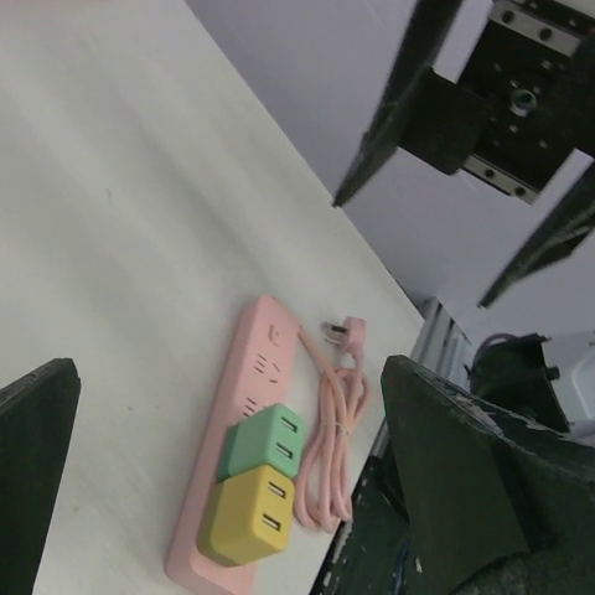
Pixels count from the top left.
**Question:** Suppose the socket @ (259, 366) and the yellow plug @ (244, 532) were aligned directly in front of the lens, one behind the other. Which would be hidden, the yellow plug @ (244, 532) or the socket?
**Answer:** the socket

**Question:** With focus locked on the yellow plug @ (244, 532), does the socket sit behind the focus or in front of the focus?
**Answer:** behind the focus

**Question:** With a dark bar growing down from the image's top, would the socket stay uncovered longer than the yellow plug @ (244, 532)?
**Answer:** no

